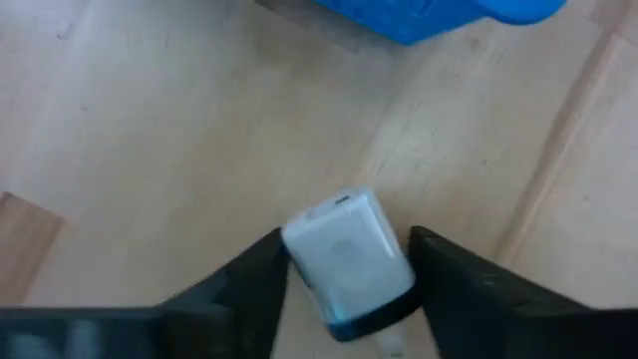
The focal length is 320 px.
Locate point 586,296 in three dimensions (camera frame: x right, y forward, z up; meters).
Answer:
(0.098, 0.119, -0.042)

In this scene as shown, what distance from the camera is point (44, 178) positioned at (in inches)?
4.55

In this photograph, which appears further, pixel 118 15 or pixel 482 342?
pixel 118 15

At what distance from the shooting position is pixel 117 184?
11.6 cm

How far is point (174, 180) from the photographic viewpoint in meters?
0.116

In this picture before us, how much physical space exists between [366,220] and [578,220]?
0.287ft

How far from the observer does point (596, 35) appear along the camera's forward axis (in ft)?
0.366

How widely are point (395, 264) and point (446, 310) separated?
1.7 centimetres

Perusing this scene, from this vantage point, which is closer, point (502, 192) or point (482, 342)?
point (482, 342)

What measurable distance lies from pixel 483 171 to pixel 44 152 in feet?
0.518

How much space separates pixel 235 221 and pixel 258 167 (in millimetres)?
22

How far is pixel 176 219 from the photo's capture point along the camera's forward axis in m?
0.117

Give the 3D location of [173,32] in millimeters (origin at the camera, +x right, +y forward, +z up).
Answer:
(-51, 110, 52)

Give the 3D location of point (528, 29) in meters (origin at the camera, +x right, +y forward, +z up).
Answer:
(0.072, 0.111, 0.053)

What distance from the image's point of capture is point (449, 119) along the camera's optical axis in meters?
0.114

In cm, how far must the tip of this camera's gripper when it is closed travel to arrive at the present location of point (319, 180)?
2.3

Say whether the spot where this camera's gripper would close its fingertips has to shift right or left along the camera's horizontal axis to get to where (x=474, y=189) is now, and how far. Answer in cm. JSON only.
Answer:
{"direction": "right", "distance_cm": 4.5}

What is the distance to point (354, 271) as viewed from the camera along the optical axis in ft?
0.280

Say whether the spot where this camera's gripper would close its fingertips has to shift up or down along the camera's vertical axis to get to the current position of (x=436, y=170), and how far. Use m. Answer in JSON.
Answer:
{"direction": "up", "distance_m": 0.023}

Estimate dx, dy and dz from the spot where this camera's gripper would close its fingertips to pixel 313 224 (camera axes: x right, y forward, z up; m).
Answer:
(-0.012, -0.024, 0.008)

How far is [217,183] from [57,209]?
6.0cm

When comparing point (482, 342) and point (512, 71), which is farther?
point (512, 71)

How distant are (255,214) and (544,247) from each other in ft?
0.349

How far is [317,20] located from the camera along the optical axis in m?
0.110

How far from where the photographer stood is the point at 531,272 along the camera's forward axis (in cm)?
11.8
